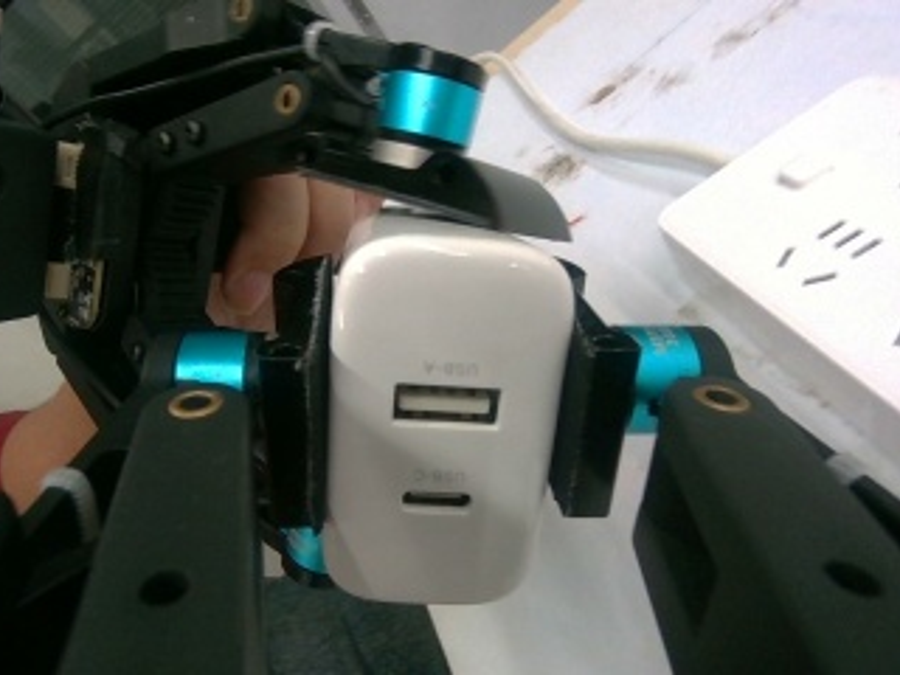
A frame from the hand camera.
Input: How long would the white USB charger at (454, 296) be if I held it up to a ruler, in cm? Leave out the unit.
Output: 6.0
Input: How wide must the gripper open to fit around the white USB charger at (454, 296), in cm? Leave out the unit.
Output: 3.4
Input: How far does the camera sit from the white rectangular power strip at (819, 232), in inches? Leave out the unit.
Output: 7.3
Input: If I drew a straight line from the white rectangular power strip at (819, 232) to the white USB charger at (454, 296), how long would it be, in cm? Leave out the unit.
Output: 16.0
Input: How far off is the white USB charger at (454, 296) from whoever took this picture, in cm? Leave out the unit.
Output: 8.6
